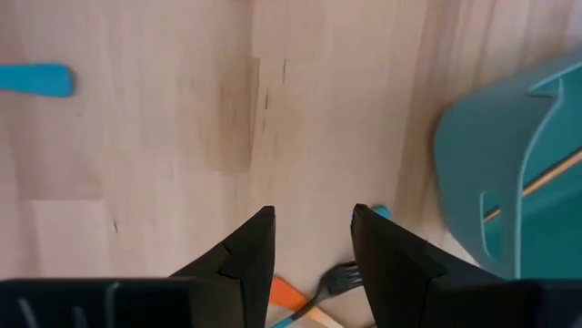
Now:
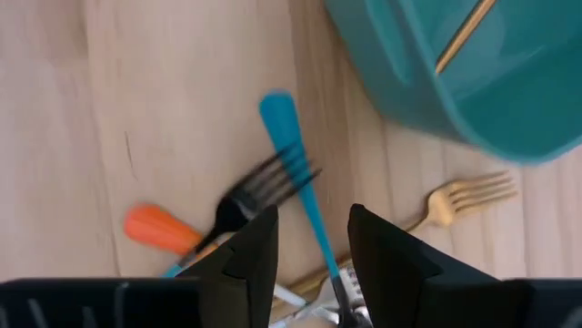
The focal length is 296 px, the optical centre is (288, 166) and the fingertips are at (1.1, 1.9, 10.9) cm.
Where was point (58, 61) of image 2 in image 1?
[227, 173]
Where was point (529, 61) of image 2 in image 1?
[569, 196]
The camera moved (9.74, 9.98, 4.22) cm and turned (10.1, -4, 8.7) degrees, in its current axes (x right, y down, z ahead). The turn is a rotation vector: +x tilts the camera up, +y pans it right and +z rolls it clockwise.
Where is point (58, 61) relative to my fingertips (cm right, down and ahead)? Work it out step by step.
Same point in image 1: (227, 173)
Lens distortion: small
Without the rotation = (227, 173) rotated by (-10.1, 4, -8.7) degrees = (253, 233)
Parallax in x = 253 - 58 = 195 px
Pixels from centre = 253 - 288 = -35 px
Depth = (focal length × move right - pixels from centre × move ahead) / parallax = (296 × 9.74 - (-35) × 4.22) / 195 = (2883.04 - (-147.7)) / 195 = 3030.74 / 195 = 15.5 cm
Right of the camera ≈ -12.2 cm
Down from the camera ≈ -5.5 cm
Offset = (right, down, depth) - fingertips = (-12.2, -5.5, 15.5) - (1.1, 1.9, 10.9) = (-13.3, -7.4, 4.6) cm
Is that point where the fingertips would close? no
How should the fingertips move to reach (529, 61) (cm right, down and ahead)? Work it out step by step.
Same point in image 1: (569, 196)
Lens distortion: small
Without the rotation = (569, 196) rotated by (-10.1, 4, -8.7) degrees = (624, 205)
Parallax in y = 205 - 61 = 144 px
Pixels from centre = 205 - 166 = 39 px
Depth = (focal length × move down - pixels from centre × move ahead) / parallax = (296 × 9.98 - 39 × 4.22) / 144 = (2954.08 - 164.58) / 144 = 2789.5 / 144 = 19.4 cm
Right of the camera ≈ 16.0 cm
Down from the camera ≈ -6.9 cm
Offset = (right, down, depth) - fingertips = (16.0, -6.9, 19.4) - (1.1, 1.9, 10.9) = (14.9, -8.8, 8.5) cm
Is that point where the fingertips would close? no
